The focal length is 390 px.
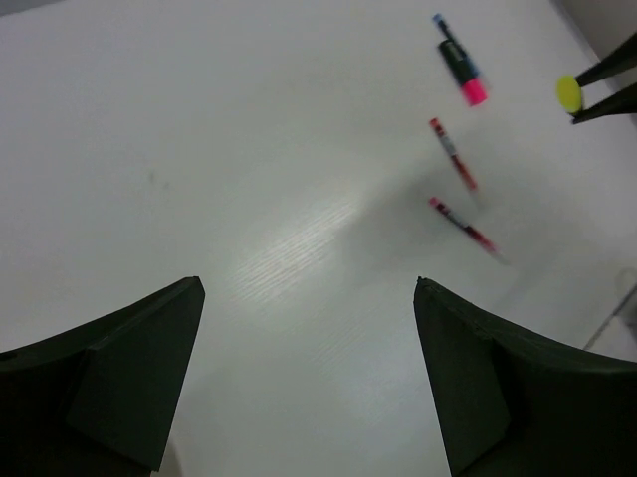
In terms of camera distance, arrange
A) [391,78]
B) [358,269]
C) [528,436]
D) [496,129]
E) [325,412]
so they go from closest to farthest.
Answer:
1. [528,436]
2. [325,412]
3. [358,269]
4. [391,78]
5. [496,129]

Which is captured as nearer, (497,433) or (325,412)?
(497,433)

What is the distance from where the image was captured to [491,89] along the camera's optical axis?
59.1cm

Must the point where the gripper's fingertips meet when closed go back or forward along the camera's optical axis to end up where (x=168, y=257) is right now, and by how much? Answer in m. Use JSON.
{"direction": "forward", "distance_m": 0.240}

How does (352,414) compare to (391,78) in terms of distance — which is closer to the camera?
(352,414)

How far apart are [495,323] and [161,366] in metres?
0.093

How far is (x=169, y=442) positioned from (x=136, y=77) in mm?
374

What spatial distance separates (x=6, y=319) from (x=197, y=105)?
0.276 meters

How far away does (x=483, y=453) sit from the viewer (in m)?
0.088

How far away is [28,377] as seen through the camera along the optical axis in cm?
6.3

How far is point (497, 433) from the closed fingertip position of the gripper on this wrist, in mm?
84

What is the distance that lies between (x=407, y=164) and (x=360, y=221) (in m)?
0.108

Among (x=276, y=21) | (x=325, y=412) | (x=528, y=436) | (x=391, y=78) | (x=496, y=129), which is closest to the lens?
(x=528, y=436)

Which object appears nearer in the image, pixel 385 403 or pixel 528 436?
pixel 528 436

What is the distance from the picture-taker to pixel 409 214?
0.492 metres

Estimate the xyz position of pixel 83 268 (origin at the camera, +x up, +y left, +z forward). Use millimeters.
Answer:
(-28, 224, 362)

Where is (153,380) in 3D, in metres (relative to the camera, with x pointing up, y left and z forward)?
(-0.040, 0.047, 0.109)

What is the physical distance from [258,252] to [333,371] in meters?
0.150

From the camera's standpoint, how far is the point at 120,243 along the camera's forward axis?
37.8 cm

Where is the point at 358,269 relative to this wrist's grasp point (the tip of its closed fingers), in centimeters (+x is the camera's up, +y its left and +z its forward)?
(-1.7, -4.9, 30.3)

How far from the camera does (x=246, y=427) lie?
377 mm

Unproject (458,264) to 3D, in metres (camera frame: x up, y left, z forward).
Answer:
(-0.033, -0.174, 0.498)

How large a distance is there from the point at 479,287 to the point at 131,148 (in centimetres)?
44.0

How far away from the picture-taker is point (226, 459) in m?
0.365

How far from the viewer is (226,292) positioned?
1.310 ft

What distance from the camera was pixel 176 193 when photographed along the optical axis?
40.6cm

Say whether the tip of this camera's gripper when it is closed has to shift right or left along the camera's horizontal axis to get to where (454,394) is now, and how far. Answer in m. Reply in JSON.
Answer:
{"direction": "right", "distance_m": 0.043}
